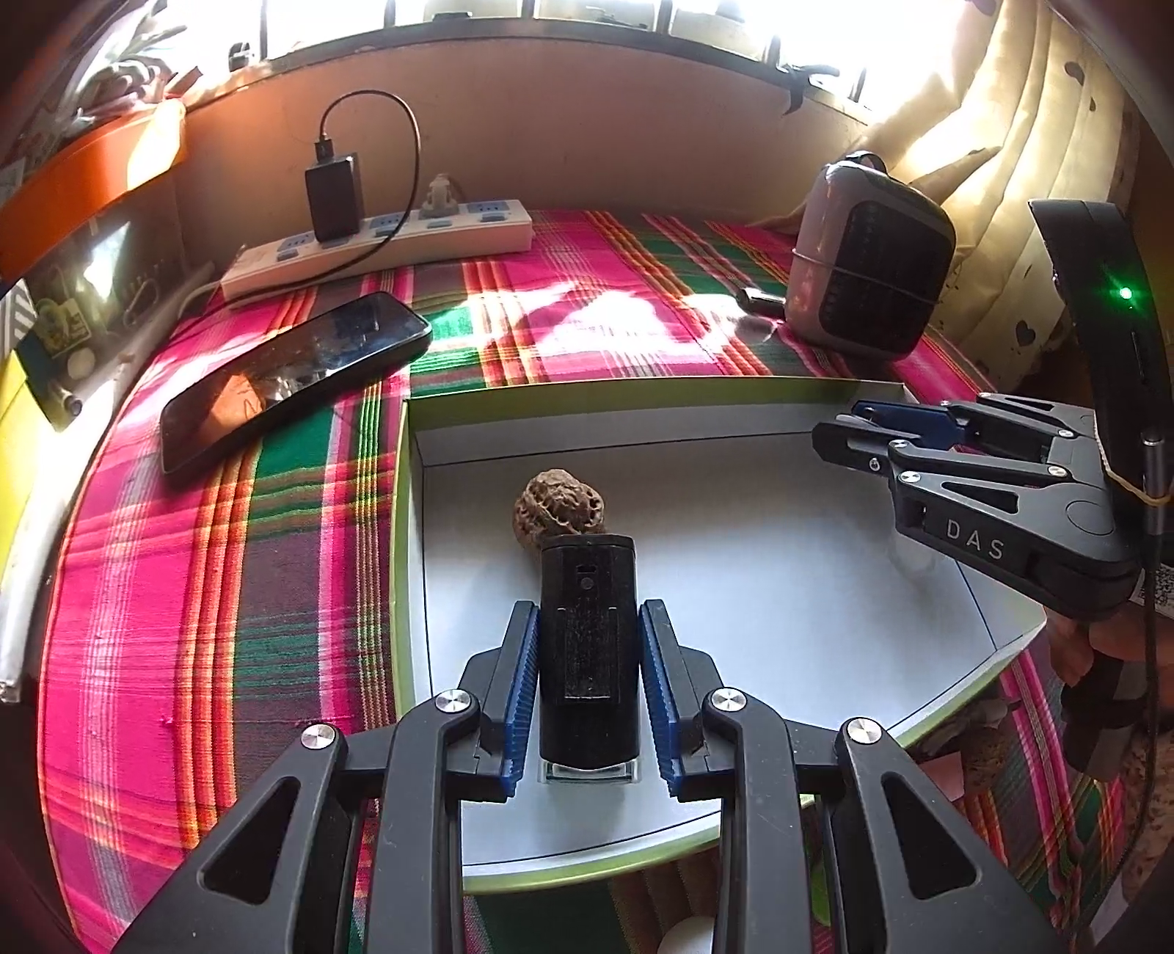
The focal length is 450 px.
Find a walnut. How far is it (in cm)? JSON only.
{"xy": [556, 505], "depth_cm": 13.8}
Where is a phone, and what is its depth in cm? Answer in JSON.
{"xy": [365, 339], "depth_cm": 20.6}
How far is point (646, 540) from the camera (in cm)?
16.0
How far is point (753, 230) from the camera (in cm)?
44.1
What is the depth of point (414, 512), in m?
0.139
